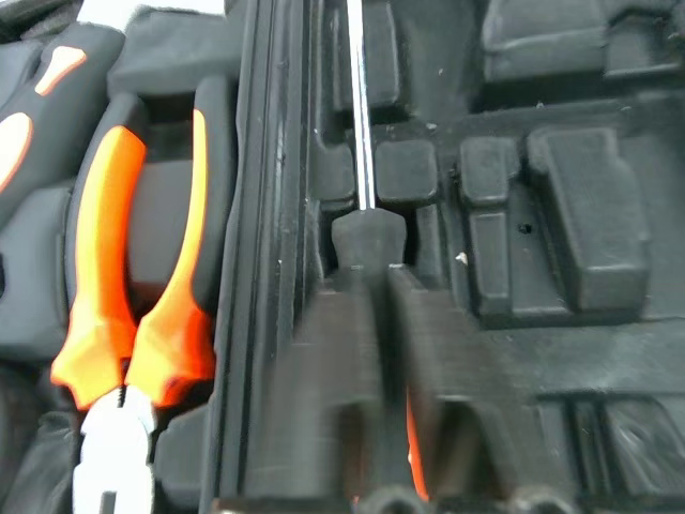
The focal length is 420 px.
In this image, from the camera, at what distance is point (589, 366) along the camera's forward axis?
0.10 m

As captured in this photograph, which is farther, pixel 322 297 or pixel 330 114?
pixel 330 114

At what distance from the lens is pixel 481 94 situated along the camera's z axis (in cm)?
13.0

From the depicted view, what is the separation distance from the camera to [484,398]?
59 mm

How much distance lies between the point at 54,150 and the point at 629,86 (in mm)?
181

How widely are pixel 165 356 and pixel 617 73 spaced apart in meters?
0.15

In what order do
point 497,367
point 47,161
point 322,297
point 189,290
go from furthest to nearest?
point 47,161, point 189,290, point 322,297, point 497,367

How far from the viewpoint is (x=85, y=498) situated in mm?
100

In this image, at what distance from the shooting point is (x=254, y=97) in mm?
128

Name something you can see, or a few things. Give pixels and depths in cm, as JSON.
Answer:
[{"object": "screwdriver", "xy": [362, 160], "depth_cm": 12.0}]

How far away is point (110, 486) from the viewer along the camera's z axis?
9.9cm

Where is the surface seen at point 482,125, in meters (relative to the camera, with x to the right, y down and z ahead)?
(0.043, -0.041, 0.130)

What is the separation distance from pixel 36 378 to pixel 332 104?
0.12 metres

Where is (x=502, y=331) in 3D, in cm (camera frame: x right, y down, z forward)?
(4.1, 1.9, 10.7)

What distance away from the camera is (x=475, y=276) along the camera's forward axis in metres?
0.10

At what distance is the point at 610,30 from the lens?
0.417 ft

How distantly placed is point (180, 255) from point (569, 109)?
0.12m

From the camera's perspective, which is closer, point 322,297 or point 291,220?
point 322,297
